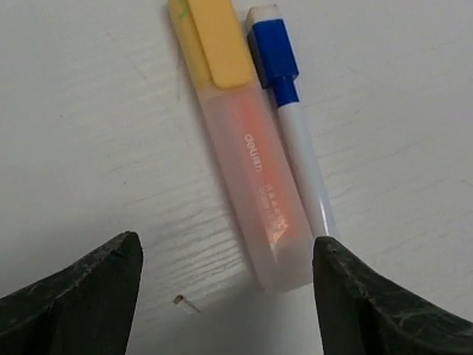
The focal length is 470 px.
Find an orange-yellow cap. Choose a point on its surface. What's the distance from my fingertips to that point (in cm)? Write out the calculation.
Where the fingertips would meet: at (225, 246), depth ≈ 14.9 cm
Orange-yellow cap: at (201, 9), depth ≈ 16.9 cm
Forward = object depth − fingertip depth = 16.9 − 14.9 = 2.0 cm
Right of the fingertips ≈ -0.9 cm
Down from the fingertips ≈ -8.3 cm
Total distance = √(forward² + right² + down²) = √(2.0² + (-0.9)² + (-8.3)²) = 8.6 cm
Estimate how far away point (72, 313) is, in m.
0.094
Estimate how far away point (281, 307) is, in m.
0.170
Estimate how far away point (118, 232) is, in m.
0.163
